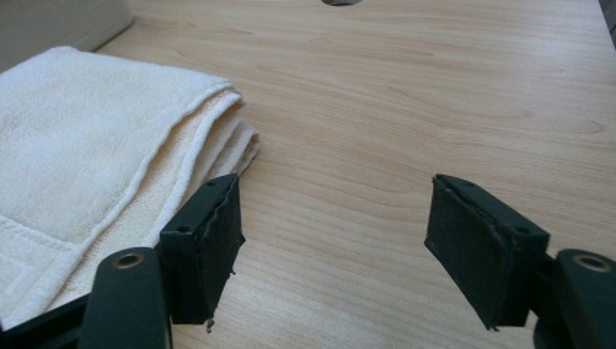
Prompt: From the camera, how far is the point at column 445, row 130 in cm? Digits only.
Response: 20.9

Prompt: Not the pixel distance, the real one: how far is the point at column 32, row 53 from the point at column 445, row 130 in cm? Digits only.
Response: 33.9

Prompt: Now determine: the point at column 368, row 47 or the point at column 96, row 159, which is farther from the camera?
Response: point at column 368, row 47

